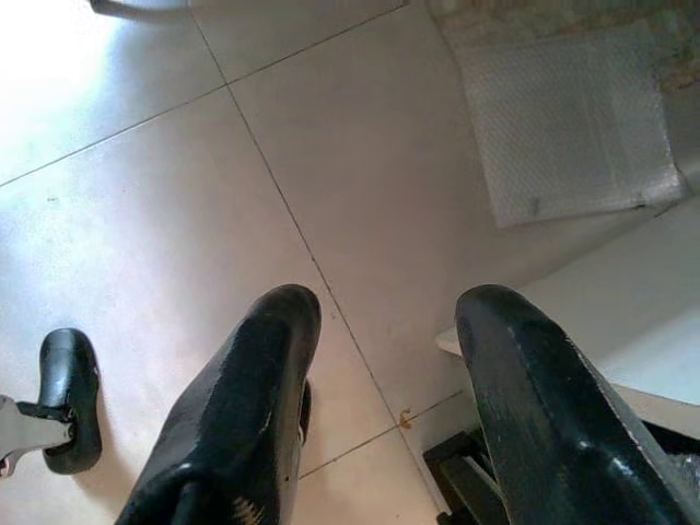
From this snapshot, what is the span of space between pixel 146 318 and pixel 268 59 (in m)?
0.45

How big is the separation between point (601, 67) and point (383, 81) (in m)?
0.36

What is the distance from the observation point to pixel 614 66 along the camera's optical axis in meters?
0.72

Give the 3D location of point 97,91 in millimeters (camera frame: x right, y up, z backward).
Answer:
(-396, 262, -682)

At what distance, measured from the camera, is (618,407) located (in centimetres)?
6.1

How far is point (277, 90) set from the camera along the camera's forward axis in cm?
69.5

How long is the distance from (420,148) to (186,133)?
369 mm

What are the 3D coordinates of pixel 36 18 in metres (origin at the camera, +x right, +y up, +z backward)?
(-0.496, 0.381, -0.690)

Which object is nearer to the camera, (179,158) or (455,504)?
(455,504)

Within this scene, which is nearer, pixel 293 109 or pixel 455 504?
pixel 455 504

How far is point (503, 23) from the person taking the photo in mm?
723

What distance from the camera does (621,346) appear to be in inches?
14.58

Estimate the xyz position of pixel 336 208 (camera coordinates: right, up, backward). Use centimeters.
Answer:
(-2.2, 7.8, -68.4)

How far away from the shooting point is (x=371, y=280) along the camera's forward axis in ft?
2.23

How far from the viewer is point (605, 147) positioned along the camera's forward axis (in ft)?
2.32

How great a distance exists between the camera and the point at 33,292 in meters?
0.65

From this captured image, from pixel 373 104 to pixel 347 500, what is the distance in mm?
615

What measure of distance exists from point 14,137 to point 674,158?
1050 millimetres

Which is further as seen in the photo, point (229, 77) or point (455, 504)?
point (229, 77)

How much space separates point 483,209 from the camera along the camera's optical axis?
69.1 centimetres

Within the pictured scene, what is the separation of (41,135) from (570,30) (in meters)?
0.87
